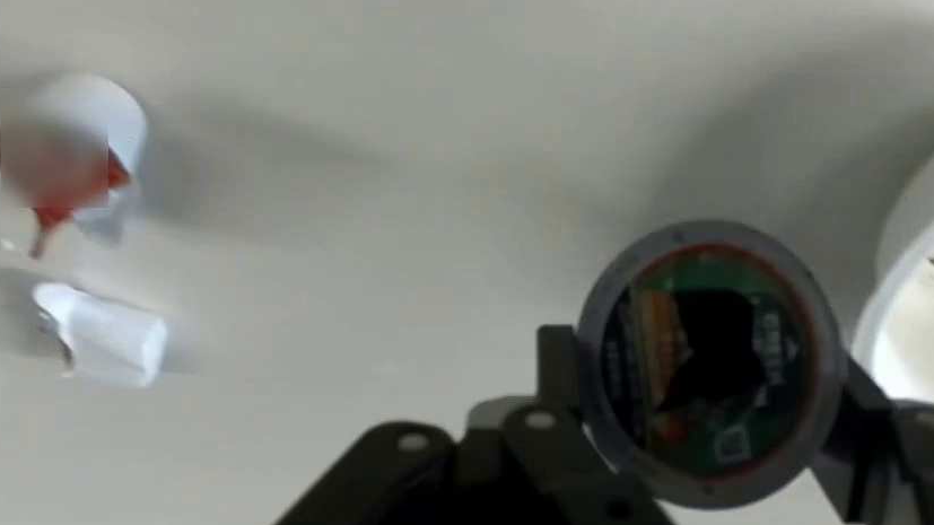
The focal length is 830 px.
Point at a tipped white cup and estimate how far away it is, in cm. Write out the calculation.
Position in the image: (113, 340)
Opposite edges: (43, 320), (164, 359)
Size in the image = sqrt((164 - 43)^2 + (359 - 320)^2) = 127 px
Physical size ≈ 4.2 cm
Depth = focal length * physical size / size in the image = 830 * 4.2 / 127 = 27.4 cm
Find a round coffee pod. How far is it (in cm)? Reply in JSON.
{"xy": [706, 454], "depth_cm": 14.5}
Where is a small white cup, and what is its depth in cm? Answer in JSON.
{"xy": [108, 110], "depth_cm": 23.0}
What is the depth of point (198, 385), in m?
0.330
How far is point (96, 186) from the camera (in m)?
0.220
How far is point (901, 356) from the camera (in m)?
0.298
